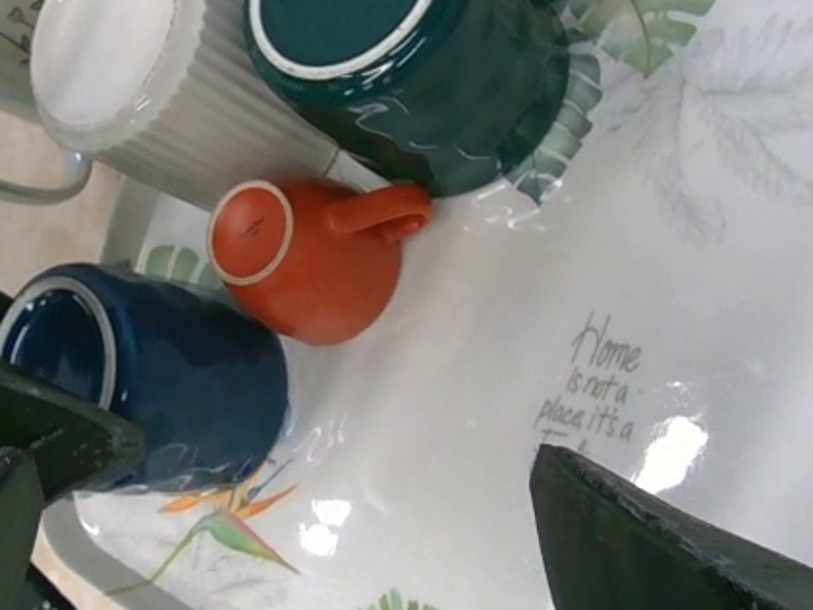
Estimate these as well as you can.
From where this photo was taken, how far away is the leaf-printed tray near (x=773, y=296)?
10.0 inches
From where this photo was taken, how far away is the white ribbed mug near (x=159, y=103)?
10.8 inches
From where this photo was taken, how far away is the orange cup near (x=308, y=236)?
11.3 inches
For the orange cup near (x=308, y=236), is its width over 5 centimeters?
yes
